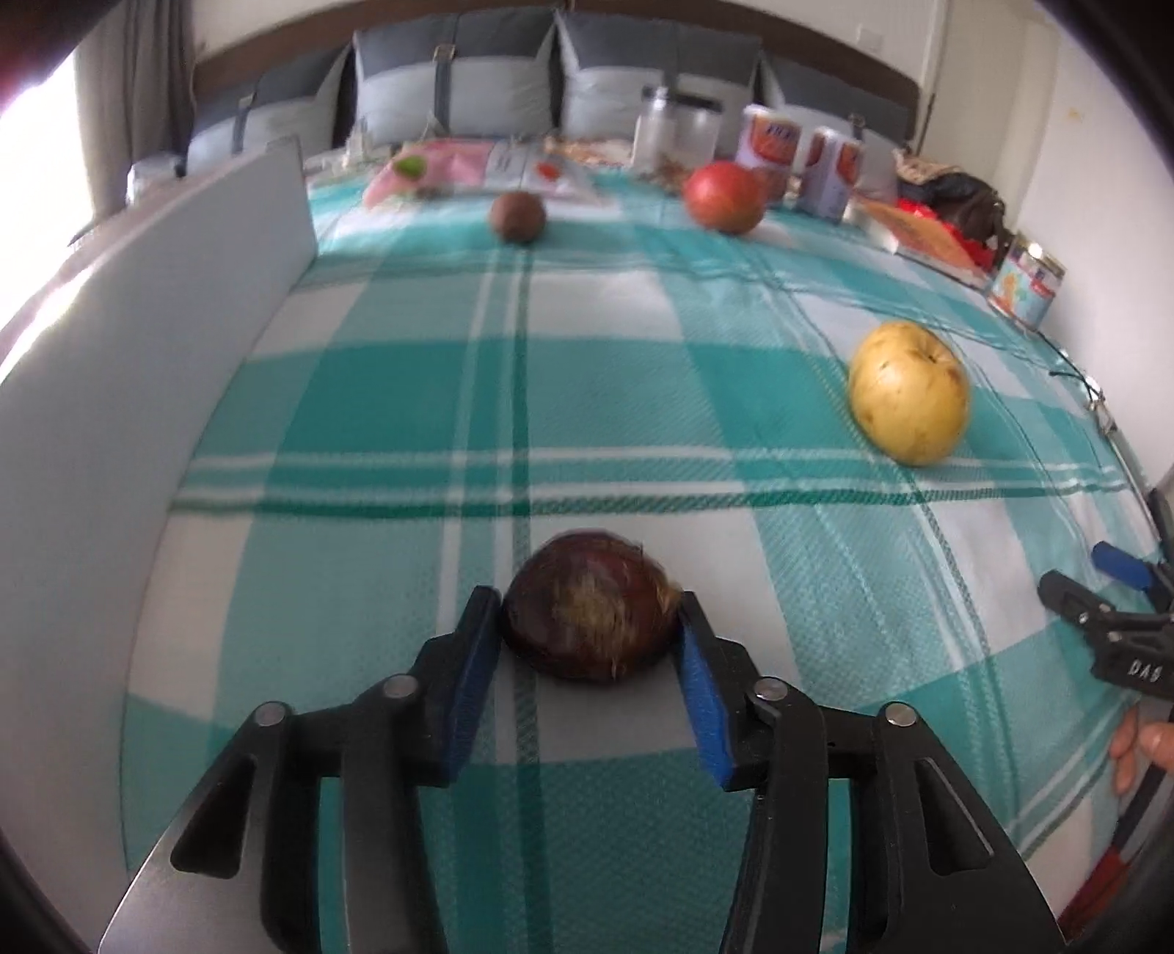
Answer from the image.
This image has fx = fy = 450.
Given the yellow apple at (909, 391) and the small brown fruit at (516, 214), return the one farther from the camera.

That's the small brown fruit.

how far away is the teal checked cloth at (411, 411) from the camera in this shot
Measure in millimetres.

That's 171 mm.

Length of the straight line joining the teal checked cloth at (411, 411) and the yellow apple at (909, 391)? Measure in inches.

Around 8.1 in, point to point.

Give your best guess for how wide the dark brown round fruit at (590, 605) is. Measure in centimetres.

4.3 cm

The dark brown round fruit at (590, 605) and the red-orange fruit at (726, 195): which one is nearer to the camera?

The dark brown round fruit.

